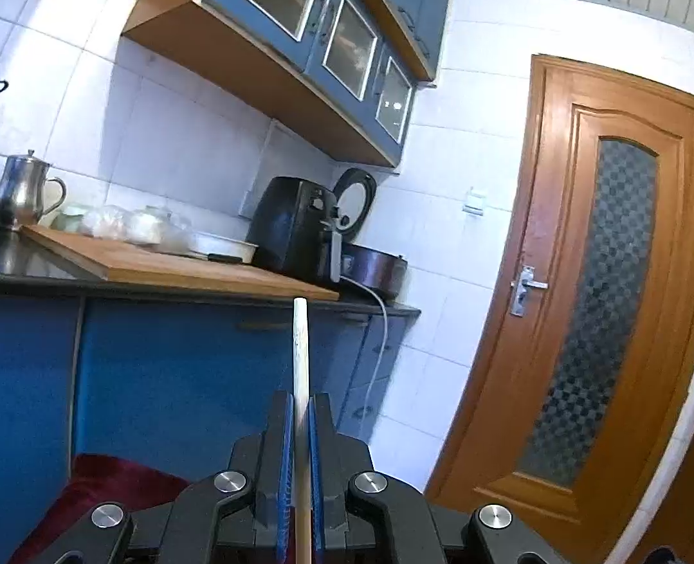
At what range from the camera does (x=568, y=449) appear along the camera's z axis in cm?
119.5

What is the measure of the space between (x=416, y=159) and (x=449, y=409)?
98.8 cm

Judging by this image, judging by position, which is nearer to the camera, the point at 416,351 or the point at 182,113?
the point at 182,113

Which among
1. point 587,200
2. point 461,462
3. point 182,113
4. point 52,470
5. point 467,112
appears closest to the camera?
point 52,470

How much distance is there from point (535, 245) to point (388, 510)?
142.4cm

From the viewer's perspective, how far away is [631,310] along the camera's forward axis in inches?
45.30

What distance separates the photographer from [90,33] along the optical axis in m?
0.66

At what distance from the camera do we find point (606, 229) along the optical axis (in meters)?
1.21

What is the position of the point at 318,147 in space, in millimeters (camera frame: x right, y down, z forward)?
(-107, -546, 1548)

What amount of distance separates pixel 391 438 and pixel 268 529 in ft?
5.11

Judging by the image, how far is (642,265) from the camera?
1141mm

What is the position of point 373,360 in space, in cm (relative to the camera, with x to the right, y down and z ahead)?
(8.8, 25.4, 127.7)

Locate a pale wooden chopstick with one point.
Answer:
(301, 348)

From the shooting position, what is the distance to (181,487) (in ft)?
1.19

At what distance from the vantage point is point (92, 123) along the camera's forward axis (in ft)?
2.47

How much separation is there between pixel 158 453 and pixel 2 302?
1.206 ft

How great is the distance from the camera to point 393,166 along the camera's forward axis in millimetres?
1559

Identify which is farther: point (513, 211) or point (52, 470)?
point (513, 211)
